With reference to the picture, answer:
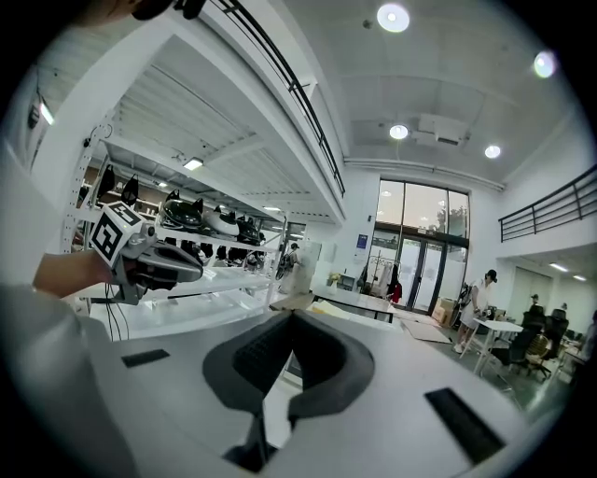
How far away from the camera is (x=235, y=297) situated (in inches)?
71.64

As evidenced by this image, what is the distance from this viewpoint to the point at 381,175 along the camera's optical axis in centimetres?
430.8

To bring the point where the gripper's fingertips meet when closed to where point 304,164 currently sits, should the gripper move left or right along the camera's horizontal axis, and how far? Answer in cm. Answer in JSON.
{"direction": "right", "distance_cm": 10.9}

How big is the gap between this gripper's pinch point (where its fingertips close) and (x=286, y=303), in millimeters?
3292

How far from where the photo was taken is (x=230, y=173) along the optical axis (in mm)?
2807

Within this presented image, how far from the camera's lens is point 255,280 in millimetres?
1632

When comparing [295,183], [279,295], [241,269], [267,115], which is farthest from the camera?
[279,295]

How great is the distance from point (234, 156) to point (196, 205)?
3.433ft

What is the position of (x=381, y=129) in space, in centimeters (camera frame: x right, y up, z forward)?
(263.8, 353.8, 334.7)

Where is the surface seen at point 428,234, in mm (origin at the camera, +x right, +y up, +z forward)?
(4232, 218, 3564)

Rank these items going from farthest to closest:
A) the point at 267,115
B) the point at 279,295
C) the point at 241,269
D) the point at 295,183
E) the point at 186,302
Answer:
the point at 279,295, the point at 295,183, the point at 241,269, the point at 186,302, the point at 267,115

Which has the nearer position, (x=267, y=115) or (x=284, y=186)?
(x=267, y=115)

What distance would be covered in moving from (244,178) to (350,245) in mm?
3599

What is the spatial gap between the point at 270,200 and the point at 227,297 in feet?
9.68

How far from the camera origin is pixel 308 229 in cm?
506.3

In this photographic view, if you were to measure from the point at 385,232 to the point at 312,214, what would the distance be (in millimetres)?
2593

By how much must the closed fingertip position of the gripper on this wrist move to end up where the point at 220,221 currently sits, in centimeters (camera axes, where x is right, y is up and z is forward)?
(-67.3, 22.9, 104.7)

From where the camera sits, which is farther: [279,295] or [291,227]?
[291,227]

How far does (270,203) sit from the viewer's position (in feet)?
13.52

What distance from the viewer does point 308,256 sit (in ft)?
14.52

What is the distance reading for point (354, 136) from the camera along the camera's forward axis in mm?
4040

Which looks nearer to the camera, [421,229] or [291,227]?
[421,229]

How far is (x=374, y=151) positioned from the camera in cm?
402.1

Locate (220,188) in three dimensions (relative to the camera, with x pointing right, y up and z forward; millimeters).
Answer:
(-616, 430, 1011)

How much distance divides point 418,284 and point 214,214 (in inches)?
211.92

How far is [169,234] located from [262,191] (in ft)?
10.92

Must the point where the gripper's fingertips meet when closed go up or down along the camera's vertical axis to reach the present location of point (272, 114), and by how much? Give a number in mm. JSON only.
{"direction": "up", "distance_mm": 1354}
